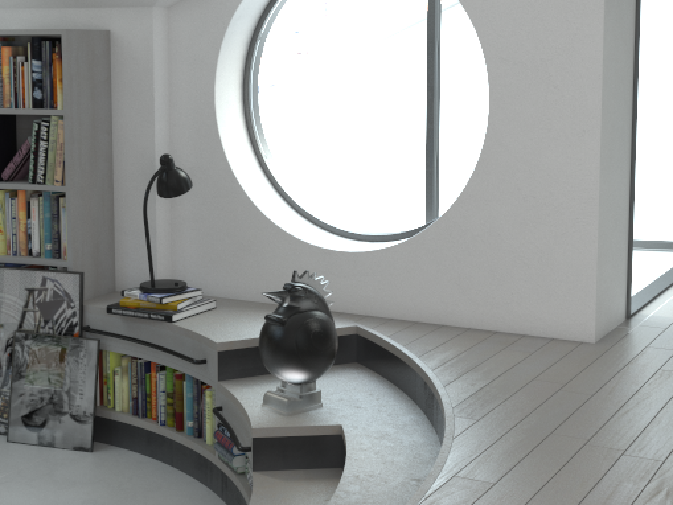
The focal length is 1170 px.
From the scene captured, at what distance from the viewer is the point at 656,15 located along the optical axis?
28260 mm

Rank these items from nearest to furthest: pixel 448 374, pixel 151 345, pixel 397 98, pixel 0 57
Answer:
pixel 448 374 < pixel 151 345 < pixel 0 57 < pixel 397 98

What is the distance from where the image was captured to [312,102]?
2600 centimetres

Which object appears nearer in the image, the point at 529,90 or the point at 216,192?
the point at 529,90

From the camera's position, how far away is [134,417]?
5772 millimetres

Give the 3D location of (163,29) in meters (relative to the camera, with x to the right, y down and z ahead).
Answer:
(-0.88, -1.13, 5.89)

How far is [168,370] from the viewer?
557 cm

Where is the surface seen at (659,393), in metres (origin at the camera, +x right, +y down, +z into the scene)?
(1.20, 0.52, 4.39)

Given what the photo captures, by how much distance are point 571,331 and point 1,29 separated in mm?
3120

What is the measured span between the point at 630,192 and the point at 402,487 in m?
2.19

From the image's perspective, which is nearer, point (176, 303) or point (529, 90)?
point (529, 90)

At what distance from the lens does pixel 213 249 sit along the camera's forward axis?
601cm

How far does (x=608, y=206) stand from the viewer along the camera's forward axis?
5160mm

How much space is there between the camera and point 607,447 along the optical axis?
3799 millimetres

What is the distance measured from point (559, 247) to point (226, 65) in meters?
1.96

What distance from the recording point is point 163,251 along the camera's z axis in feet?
19.9

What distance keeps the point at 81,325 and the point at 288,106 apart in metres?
20.6

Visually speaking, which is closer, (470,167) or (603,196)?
(603,196)

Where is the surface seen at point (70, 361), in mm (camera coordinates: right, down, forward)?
(-1313, 536, 5822)

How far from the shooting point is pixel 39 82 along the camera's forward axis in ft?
19.0

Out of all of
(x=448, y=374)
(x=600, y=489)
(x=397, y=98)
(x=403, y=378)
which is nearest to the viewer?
(x=600, y=489)

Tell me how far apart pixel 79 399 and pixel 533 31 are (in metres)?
2.81

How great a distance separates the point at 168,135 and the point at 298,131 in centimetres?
2021
